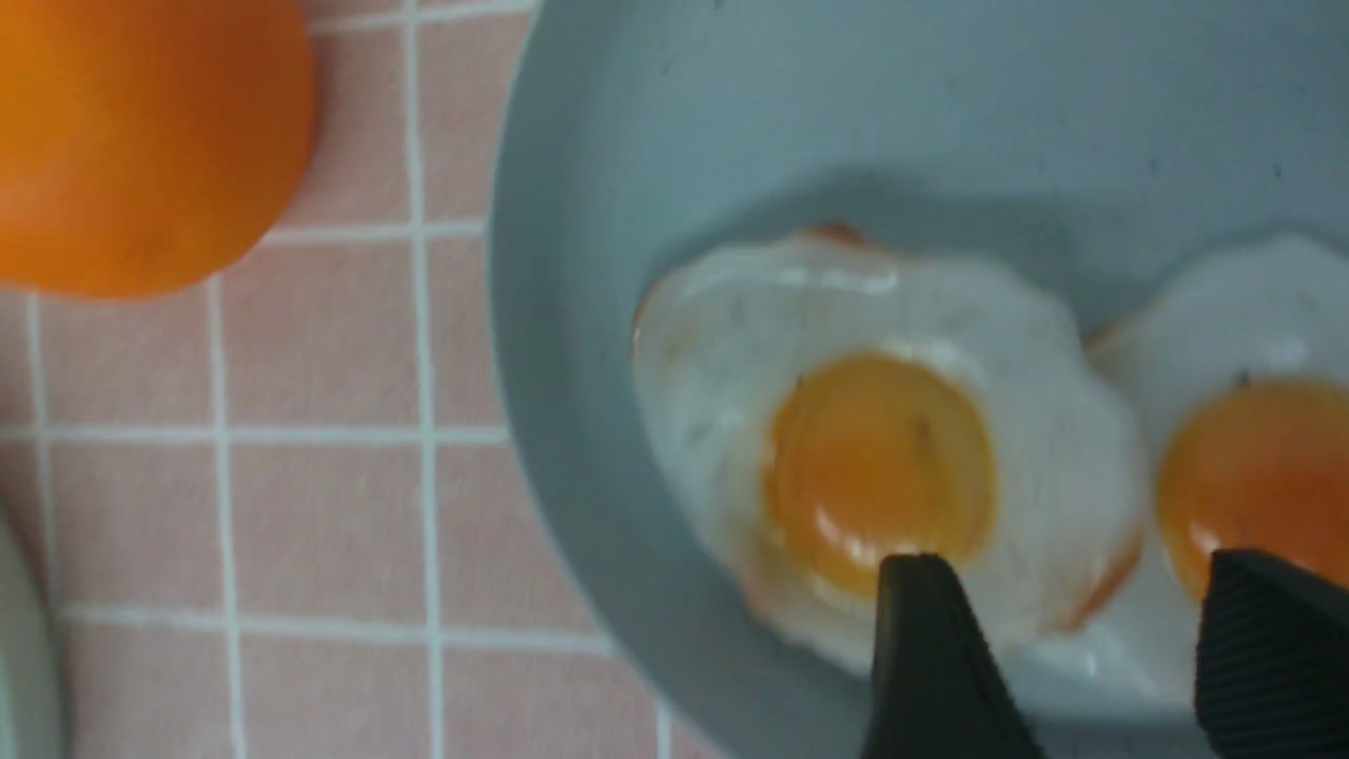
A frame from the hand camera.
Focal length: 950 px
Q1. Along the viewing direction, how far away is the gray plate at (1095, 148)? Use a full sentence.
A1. Measured from the camera, the gray plate at (1095, 148) is 15.7 centimeters away.

